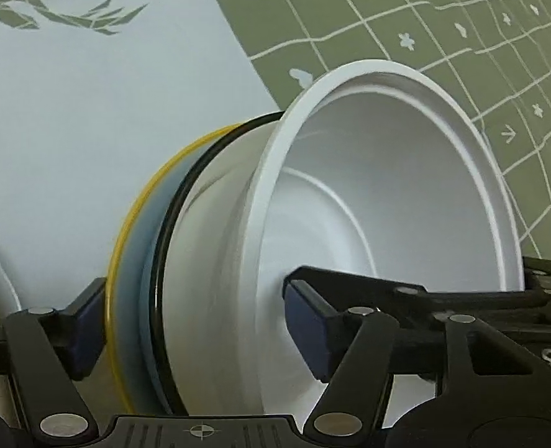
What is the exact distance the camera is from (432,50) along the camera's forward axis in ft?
1.038

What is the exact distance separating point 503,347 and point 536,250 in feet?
0.910

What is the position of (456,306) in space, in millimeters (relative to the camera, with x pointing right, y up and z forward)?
(58, -26, 137)

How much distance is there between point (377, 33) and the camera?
11.87 inches

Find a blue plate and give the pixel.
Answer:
(137, 265)

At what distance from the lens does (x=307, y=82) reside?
269 millimetres

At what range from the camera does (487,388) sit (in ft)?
0.232

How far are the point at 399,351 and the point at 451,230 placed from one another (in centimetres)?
9.7

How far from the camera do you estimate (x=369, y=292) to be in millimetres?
147

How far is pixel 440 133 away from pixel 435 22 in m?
0.232

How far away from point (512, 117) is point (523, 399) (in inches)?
13.17

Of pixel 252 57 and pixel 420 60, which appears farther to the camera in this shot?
pixel 420 60

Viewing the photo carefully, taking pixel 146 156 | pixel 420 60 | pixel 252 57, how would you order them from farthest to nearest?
pixel 420 60 > pixel 252 57 > pixel 146 156

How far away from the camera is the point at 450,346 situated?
0.278ft

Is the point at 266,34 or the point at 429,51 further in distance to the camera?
the point at 429,51

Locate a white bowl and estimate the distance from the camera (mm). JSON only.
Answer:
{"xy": [379, 228], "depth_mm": 185}

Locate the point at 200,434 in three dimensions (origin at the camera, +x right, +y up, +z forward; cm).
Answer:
(-1.0, -3.1, 6.3)

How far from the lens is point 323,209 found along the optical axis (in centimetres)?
18.1

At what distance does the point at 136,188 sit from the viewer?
0.213 meters
